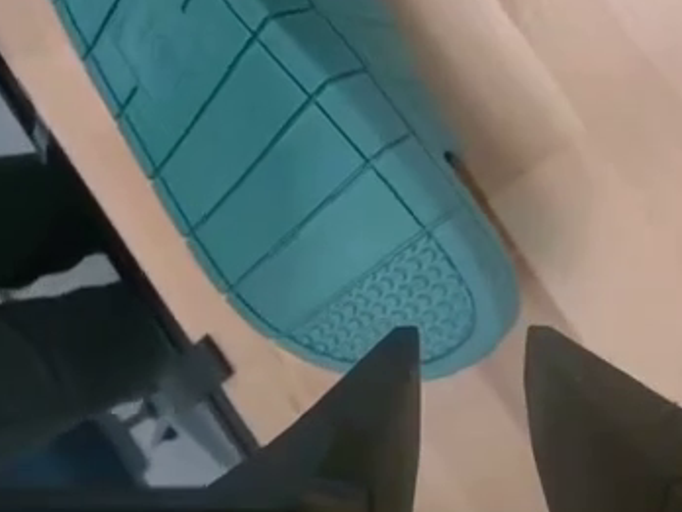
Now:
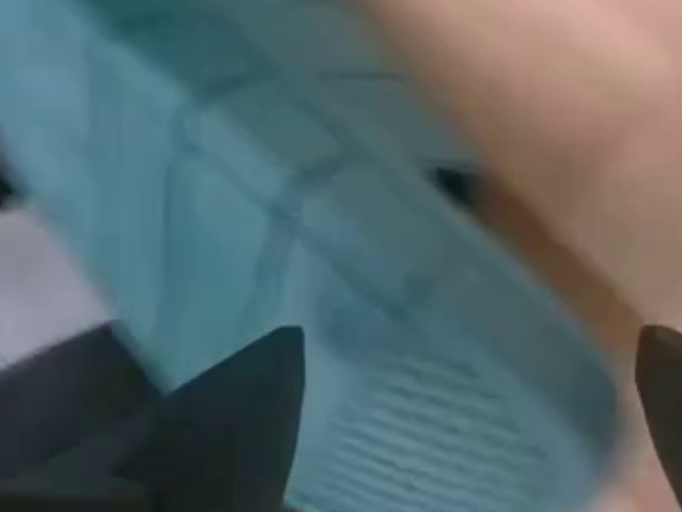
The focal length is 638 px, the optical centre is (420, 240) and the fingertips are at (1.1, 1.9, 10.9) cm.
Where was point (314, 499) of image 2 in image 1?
[299, 337]
